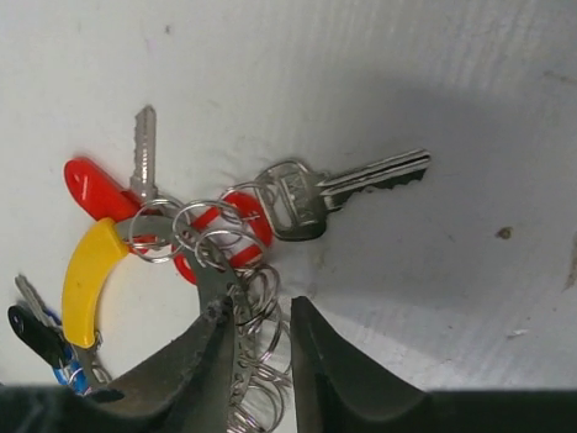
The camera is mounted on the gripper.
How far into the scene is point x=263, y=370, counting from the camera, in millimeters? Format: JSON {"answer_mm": 177}
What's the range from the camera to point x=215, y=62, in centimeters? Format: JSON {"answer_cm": 14.2}
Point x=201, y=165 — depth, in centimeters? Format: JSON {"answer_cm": 15.8}
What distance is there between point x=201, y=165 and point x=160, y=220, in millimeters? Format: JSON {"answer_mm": 26}
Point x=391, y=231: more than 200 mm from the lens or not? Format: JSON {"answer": false}
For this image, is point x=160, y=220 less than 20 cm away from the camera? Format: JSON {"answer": true}
